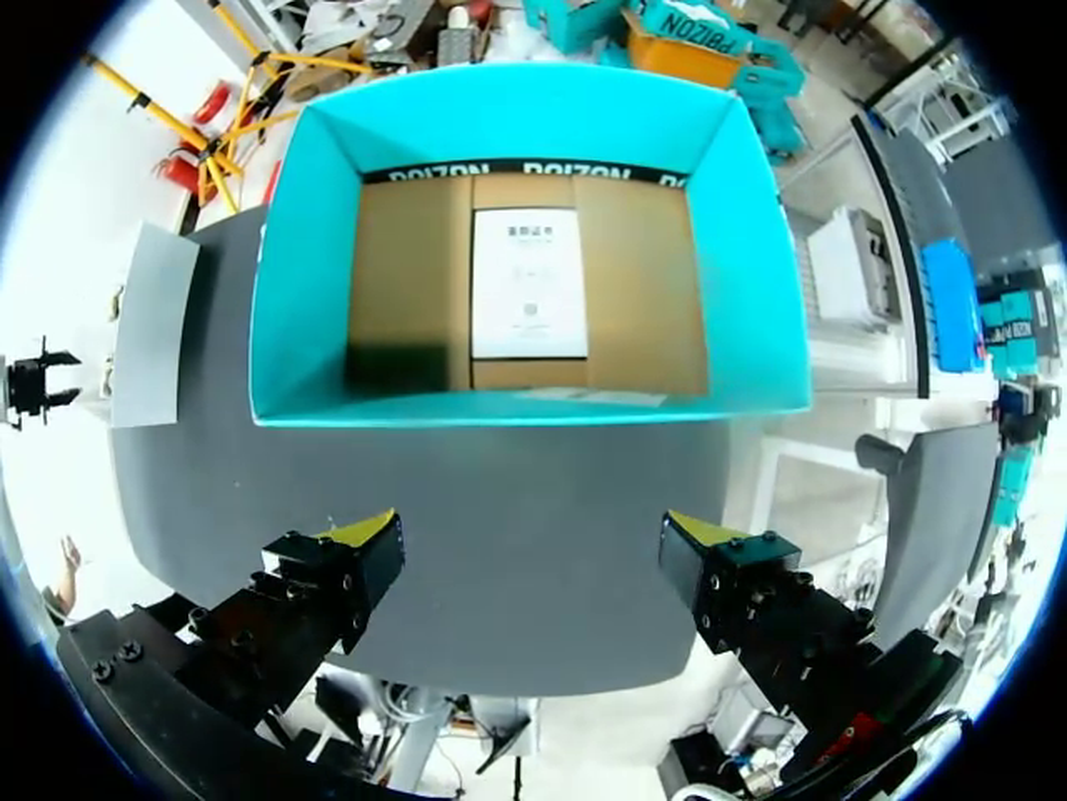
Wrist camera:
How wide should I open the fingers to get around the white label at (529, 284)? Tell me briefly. Approximately 11.2 centimetres.
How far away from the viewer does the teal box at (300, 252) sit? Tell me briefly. Estimated at 23.7 centimetres.
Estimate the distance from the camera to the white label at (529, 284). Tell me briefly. Roughly 34.4 centimetres from the viewpoint.
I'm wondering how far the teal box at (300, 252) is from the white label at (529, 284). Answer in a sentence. The distance is about 22.3 centimetres.
